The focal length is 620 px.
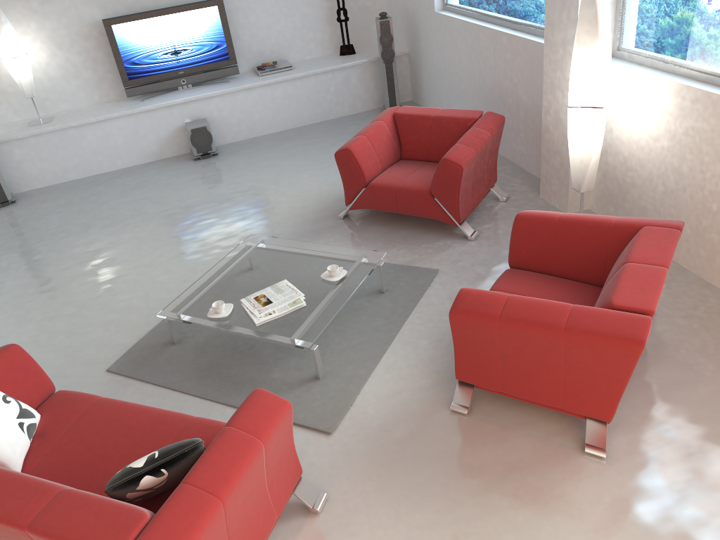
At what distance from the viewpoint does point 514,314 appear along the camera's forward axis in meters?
2.96

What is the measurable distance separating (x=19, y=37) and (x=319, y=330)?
5.35m

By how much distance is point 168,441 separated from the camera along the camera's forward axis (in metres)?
2.93

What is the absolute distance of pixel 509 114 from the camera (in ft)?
19.3

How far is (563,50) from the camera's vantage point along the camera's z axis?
452 centimetres

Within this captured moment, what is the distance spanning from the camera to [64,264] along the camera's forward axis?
547cm

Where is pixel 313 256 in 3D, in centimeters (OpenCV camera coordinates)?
(-33, -10, 444)

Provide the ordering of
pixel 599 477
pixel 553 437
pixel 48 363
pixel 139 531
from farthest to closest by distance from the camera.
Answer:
1. pixel 48 363
2. pixel 553 437
3. pixel 599 477
4. pixel 139 531

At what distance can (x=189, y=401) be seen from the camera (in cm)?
374

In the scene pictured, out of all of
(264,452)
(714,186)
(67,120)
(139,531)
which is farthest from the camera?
(67,120)

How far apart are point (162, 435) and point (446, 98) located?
534 centimetres

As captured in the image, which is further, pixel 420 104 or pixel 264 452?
pixel 420 104

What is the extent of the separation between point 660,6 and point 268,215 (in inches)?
138

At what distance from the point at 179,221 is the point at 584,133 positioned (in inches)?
145

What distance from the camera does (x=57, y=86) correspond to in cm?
728

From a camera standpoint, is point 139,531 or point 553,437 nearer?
point 139,531

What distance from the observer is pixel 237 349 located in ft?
13.4

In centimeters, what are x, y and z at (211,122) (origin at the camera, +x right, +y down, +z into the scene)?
(-178, -176, 745)

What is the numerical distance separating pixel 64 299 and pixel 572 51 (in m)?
4.28

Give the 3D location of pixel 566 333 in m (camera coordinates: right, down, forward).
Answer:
(0.93, 0.29, 2.82)

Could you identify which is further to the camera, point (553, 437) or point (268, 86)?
point (268, 86)

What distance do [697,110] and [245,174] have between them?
4.39 meters

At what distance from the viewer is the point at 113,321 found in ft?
15.1
